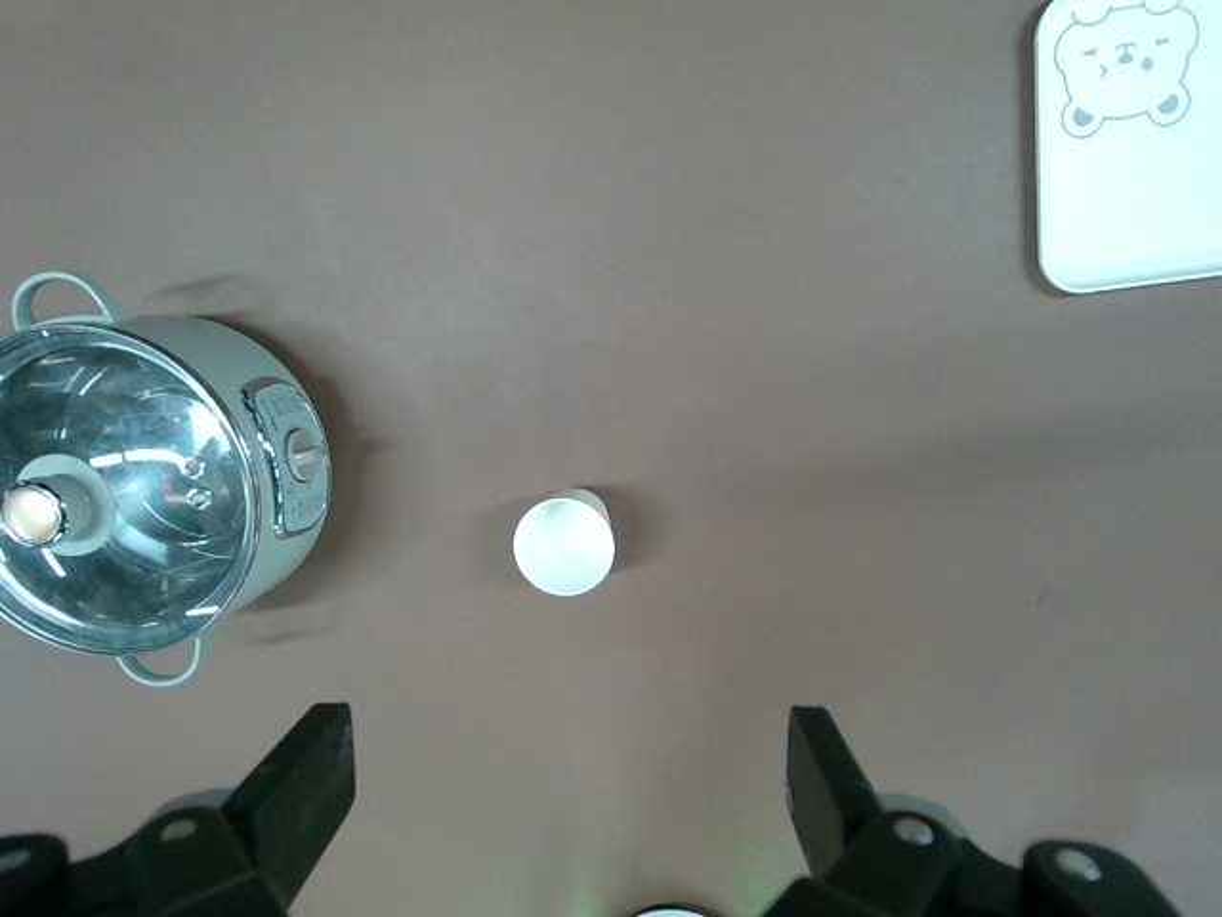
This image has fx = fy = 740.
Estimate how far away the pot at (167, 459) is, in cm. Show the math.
Physical size ≈ 25.8 cm
Edges: (84, 650), (199, 320)
Size in pixels = √((199 − 84)² + (650 − 320)²) = 349 px
Depth = focal length × physical size ÷ size in pixels = 740 × 25.8 ÷ 349 = 54.7 cm
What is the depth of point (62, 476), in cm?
47.8
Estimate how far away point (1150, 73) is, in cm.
55.3
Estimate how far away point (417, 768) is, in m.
0.696
